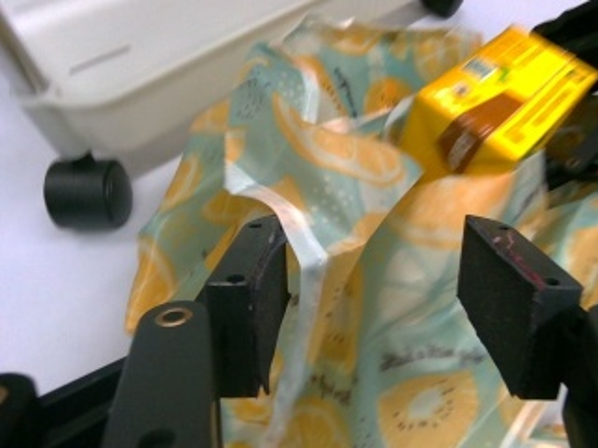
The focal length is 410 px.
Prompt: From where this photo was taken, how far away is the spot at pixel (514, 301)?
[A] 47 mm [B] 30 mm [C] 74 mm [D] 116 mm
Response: C

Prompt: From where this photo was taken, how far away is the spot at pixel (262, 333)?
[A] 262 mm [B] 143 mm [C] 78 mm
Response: C

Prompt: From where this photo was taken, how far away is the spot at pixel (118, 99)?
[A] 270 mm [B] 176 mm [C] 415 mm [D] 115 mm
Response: B

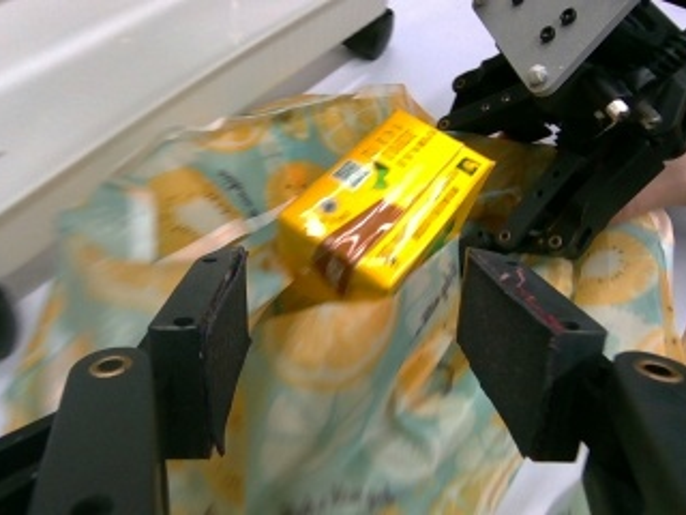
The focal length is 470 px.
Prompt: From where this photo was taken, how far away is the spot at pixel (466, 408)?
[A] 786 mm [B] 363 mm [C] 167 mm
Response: C

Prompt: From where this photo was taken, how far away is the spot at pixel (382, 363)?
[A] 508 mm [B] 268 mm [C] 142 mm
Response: C

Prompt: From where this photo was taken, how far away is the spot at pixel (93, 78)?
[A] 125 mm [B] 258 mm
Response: B

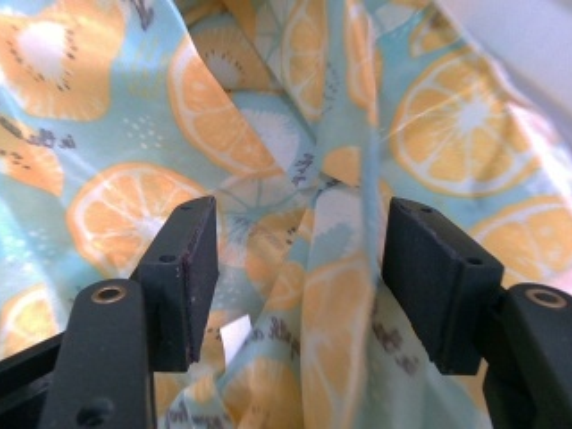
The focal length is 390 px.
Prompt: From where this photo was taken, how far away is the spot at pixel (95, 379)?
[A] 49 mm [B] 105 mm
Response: A

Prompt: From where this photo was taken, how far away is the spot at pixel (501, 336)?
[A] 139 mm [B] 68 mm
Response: B

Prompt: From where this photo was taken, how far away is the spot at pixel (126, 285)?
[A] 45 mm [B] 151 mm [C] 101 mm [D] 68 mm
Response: D

